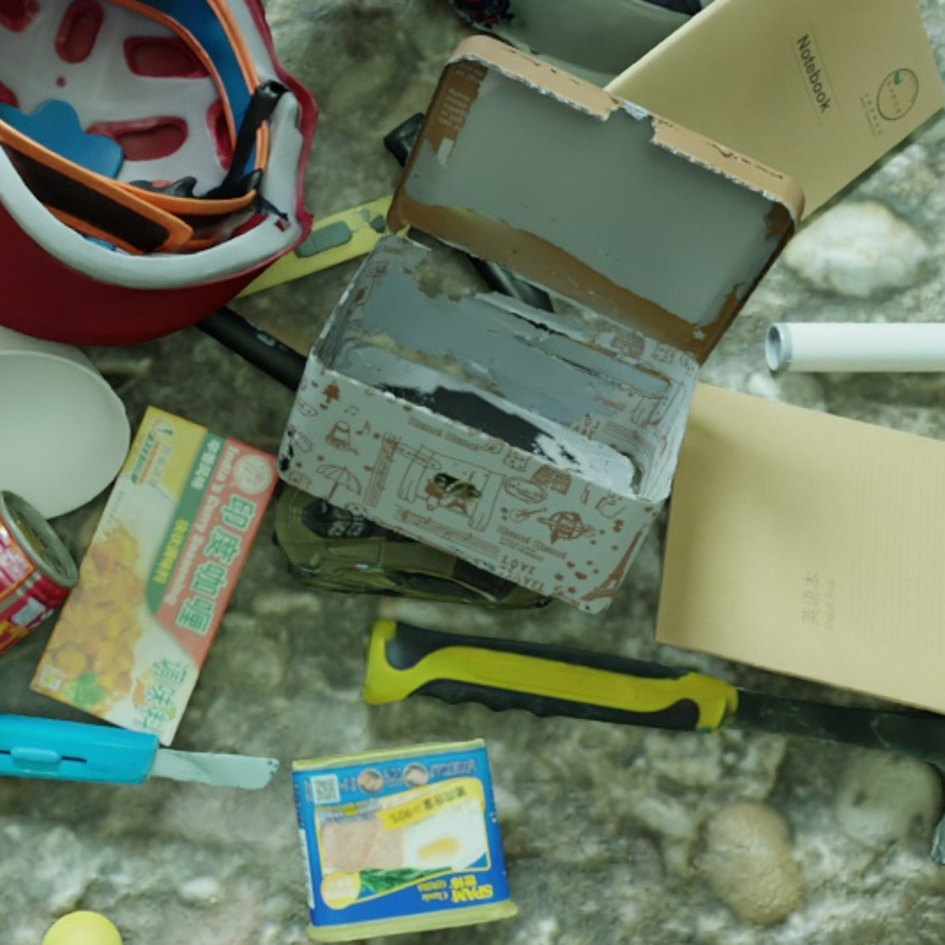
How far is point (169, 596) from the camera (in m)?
0.815
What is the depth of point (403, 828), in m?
0.766
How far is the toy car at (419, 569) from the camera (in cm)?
82.8
